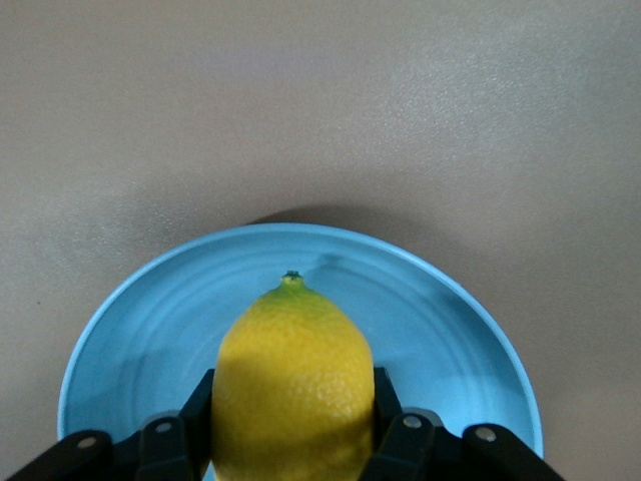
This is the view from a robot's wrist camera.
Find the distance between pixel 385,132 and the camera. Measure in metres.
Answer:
Depth: 0.155 m.
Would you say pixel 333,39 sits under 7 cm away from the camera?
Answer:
no
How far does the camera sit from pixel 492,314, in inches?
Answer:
Roughly 6.5 in from the viewpoint.
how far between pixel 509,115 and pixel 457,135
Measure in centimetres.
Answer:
Estimated: 2.1 cm.
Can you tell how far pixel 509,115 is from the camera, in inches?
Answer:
It's about 5.9 in away.
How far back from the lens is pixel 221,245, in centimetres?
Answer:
Pixel 221,245 sits about 14.6 cm away.
